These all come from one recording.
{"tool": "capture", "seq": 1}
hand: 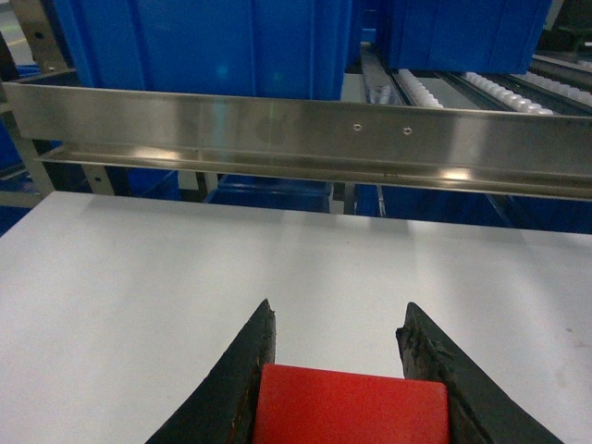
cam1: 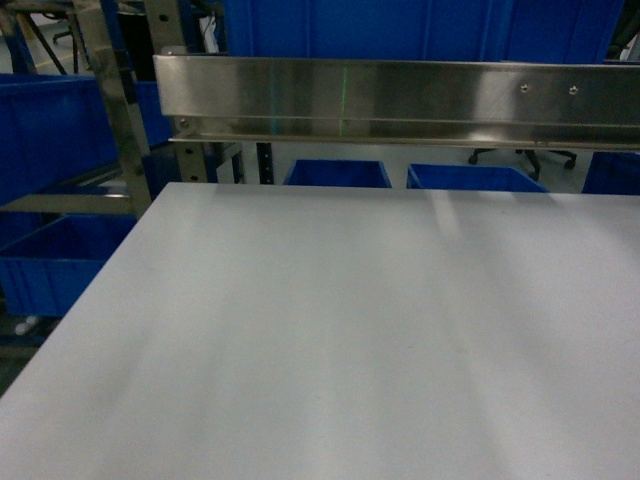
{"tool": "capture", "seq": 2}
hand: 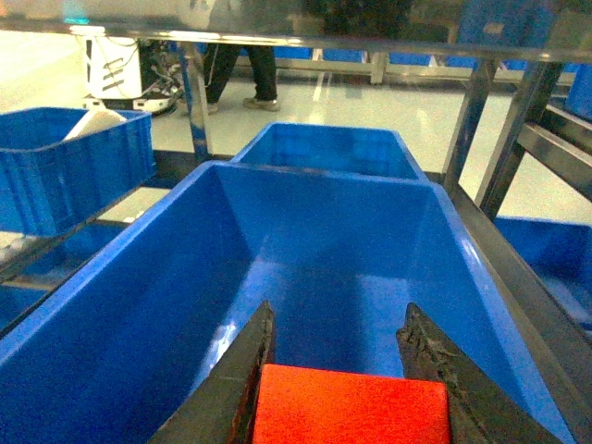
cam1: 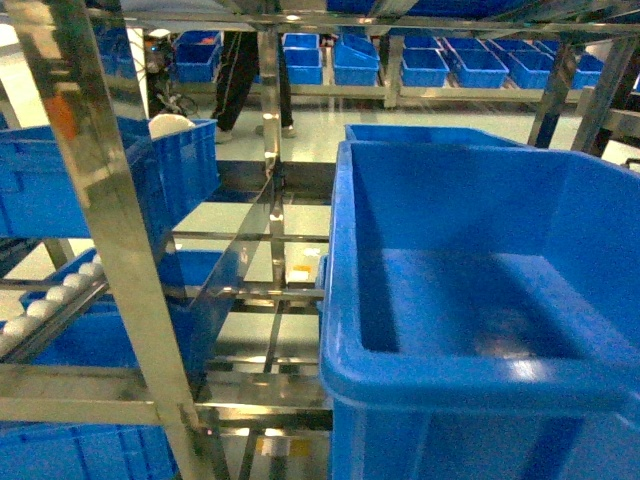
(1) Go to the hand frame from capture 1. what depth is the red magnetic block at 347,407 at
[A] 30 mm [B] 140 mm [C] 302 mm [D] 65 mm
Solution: D
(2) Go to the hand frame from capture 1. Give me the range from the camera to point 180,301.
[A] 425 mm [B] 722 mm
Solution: A
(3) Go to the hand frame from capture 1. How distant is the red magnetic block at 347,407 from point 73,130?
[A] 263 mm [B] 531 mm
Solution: B
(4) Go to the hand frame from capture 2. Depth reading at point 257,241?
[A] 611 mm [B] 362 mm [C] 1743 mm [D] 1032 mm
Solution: A
